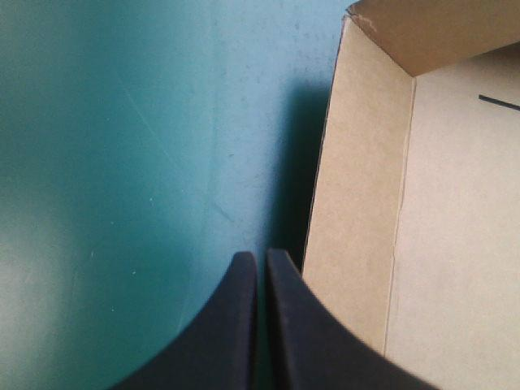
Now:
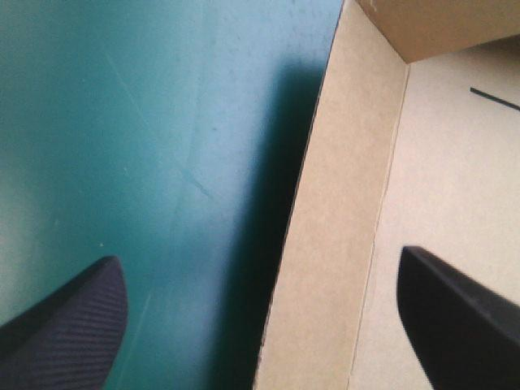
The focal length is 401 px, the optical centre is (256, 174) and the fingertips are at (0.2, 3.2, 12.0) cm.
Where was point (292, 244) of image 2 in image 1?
[311, 263]
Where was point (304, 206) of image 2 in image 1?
[319, 225]
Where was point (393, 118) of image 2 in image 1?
[403, 131]
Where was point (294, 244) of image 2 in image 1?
[313, 263]
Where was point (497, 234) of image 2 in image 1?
[518, 240]
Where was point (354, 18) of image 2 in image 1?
[355, 40]
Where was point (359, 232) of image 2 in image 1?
[378, 247]
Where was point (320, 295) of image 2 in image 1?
[343, 311]
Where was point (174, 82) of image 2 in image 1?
[190, 113]
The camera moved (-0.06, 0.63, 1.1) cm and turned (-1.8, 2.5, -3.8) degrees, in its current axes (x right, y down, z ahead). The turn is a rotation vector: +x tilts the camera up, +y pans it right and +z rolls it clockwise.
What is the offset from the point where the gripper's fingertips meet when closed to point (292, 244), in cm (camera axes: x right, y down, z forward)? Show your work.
In image 1: (311, 263)
Lens distortion: small
Corrected for the turn = (311, 263) rotated by (1.8, -2.5, 3.8) degrees = (287, 252)
Parallax in y = 252 - 244 = 8 px, too small to triangulate
Depth by eye ≈ 21.7 cm
Right of the camera = (x - centre x) * depth / focal length = (292 - 256) * 21.7 / 401 = 1.9 cm
Down from the camera = (y - centre y) * depth / focal length = (244 - 174) * 21.7 / 401 = 3.8 cm
Offset = (right, down, depth) - fingertips = (1.9, 3.8, 21.7) - (0.2, 3.2, 12.0) = (1.7, 0.6, 9.7) cm
If I closed now, would that point be between the fingertips? no
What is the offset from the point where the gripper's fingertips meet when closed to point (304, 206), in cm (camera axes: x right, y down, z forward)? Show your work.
In image 1: (319, 225)
Lens distortion: small
Corrected for the turn = (319, 225) rotated by (1.8, -2.5, 3.8) degrees = (298, 215)
Parallax in y = 215 - 206 = 9 px, too small to triangulate
Depth by eye ≈ 22.2 cm
Right of the camera = (x - centre x) * depth / focal length = (304 - 256) * 22.2 / 401 = 2.7 cm
Down from the camera = (y - centre y) * depth / focal length = (206 - 174) * 22.2 / 401 = 1.8 cm
Offset = (right, down, depth) - fingertips = (2.7, 1.8, 22.2) - (0.2, 3.2, 12.0) = (2.5, -1.4, 10.2) cm
If I closed now, would that point be between the fingertips? no
